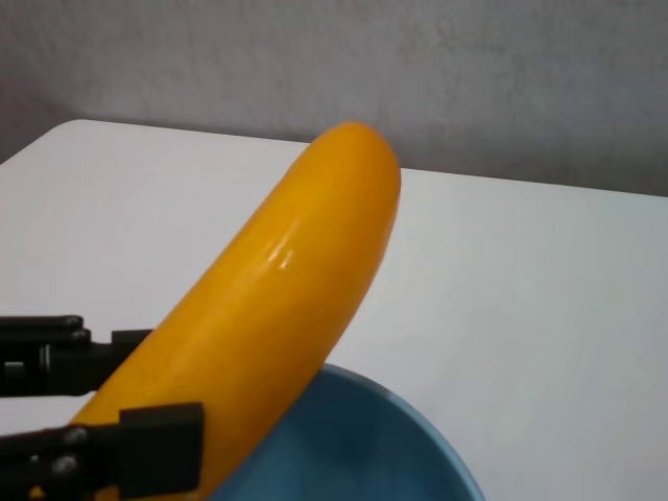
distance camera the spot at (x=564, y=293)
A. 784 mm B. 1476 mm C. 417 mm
C
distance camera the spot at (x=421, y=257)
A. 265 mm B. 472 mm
B
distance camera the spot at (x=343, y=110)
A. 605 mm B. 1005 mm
A
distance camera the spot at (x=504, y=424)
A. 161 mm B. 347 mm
B
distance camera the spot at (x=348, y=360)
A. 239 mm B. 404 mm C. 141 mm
B
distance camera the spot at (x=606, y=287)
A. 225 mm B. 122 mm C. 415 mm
C
